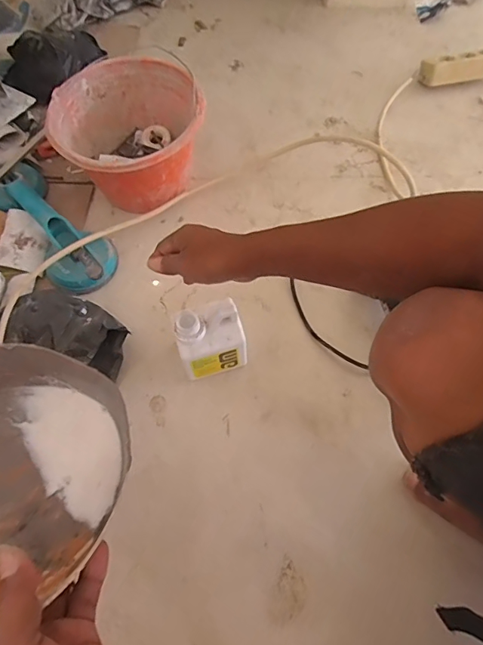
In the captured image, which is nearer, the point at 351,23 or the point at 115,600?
the point at 115,600

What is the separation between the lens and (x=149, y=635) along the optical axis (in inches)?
20.78

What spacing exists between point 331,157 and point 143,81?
38.7 cm

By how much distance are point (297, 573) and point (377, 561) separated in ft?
0.353

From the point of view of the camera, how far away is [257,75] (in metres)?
1.048

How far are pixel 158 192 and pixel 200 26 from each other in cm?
63.7

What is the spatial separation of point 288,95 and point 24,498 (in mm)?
963

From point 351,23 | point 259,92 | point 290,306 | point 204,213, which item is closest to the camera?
point 290,306

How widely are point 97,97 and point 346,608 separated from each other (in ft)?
2.936

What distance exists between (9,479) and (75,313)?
0.354 metres

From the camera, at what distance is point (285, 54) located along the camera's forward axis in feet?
3.563

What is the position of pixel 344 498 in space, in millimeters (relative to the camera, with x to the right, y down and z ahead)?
(142, 242, 614)

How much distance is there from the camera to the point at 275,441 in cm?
63.9

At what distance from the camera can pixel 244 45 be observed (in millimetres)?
1095

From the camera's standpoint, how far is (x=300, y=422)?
653mm

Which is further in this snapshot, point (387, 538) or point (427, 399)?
point (387, 538)

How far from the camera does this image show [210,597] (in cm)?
54.9

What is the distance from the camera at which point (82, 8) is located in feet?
3.551

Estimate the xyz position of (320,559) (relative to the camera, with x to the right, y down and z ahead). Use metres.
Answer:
(0.102, 0.306, 0.575)

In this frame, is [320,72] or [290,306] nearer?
[290,306]

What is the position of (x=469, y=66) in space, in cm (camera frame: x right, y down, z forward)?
(49.8, -56.1, 97.4)

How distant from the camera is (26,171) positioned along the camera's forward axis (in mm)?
835

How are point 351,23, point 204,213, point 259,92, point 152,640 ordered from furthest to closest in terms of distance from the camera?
point 351,23 → point 259,92 → point 204,213 → point 152,640
